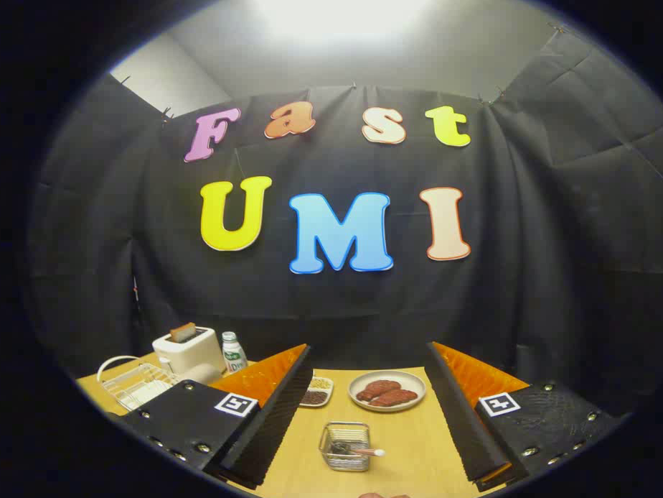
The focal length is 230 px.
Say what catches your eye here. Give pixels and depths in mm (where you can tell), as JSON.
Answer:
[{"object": "white wire dish rack", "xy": [133, 384]}, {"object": "small bottle", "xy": [234, 352], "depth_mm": 508}, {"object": "small divided tray", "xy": [316, 393], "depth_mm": 494}, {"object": "small wire basket", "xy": [346, 445]}, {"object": "wooden table", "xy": [411, 454]}, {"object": "white toaster", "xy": [189, 352], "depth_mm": 453}]

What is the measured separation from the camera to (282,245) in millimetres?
792

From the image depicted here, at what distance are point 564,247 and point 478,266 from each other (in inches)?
13.39

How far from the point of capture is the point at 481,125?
2.476 feet

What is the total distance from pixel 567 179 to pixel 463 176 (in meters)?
0.42

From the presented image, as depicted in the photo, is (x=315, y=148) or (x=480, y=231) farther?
(x=315, y=148)

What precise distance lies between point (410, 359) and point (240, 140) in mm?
1193

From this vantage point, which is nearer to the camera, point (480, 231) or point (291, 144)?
point (480, 231)

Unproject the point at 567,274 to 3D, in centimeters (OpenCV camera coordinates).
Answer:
(75.4, 9.3, 46.9)

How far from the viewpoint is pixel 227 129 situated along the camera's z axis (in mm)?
869

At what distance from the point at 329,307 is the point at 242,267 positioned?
0.35 m

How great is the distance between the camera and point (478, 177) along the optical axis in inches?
28.88

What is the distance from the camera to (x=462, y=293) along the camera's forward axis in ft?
2.36

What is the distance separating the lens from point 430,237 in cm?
75.0

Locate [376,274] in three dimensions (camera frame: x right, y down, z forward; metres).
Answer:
(0.146, 0.097, 0.757)

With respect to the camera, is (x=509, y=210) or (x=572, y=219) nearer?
(x=572, y=219)

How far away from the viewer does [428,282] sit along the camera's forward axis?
29.04 inches

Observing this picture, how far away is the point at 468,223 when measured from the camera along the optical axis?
0.73 meters
